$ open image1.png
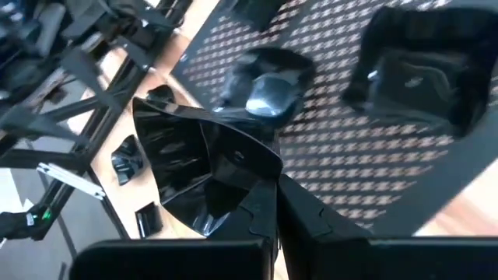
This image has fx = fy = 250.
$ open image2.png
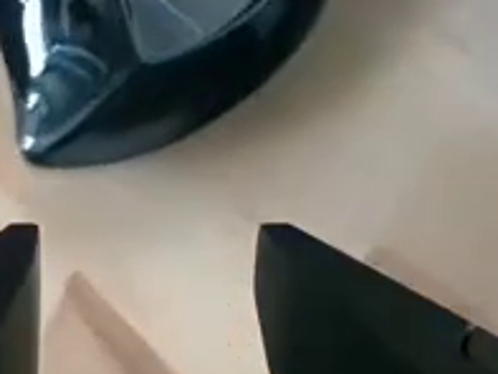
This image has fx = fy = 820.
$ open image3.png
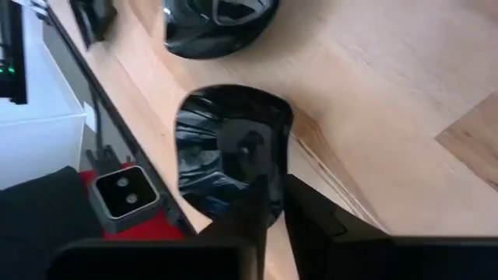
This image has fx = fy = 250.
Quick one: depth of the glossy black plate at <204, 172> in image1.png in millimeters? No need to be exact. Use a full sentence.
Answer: The estimated depth of the glossy black plate at <204, 172> in image1.png from the camera is 140 mm.
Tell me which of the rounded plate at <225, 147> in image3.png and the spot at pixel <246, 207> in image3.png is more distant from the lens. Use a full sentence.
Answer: Between the spot at pixel <246, 207> in image3.png and the rounded plate at <225, 147> in image3.png, the one that lies farther from the camera is the rounded plate at <225, 147> in image3.png.
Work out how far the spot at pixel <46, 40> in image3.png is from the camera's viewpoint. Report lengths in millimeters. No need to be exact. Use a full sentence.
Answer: The estimated depth of the spot at pixel <46, 40> in image3.png from the camera is 374 mm.
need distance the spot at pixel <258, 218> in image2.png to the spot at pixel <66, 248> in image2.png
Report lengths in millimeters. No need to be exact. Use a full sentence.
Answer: In the real scene, the spot at pixel <258, 218> in image2.png and the spot at pixel <66, 248> in image2.png are separated by 57 mm, point to point.
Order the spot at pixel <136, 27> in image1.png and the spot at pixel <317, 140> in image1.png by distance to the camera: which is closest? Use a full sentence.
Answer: Of the spot at pixel <136, 27> in image1.png and the spot at pixel <317, 140> in image1.png, the camera is closer to the spot at pixel <317, 140> in image1.png.
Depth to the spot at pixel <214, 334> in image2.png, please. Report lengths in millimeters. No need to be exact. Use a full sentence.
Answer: The distance from the camera to the spot at pixel <214, 334> in image2.png is 187 mm.
